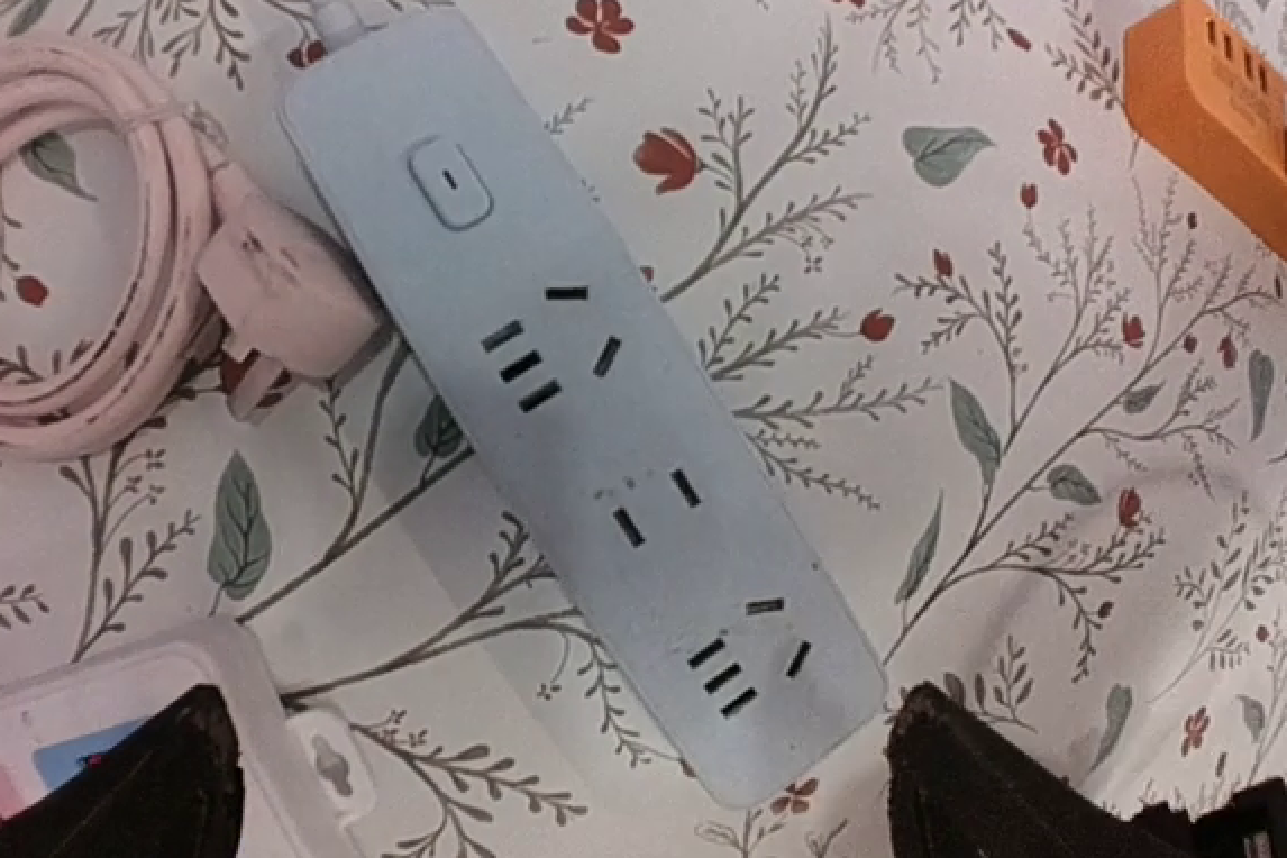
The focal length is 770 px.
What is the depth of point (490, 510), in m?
0.160
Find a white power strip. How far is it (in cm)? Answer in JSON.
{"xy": [571, 380], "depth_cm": 13.9}
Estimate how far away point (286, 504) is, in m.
0.154
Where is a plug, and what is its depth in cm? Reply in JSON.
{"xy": [286, 290], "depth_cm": 12.6}
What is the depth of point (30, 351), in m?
0.151
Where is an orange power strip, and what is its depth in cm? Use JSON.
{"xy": [1205, 95], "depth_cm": 17.1}
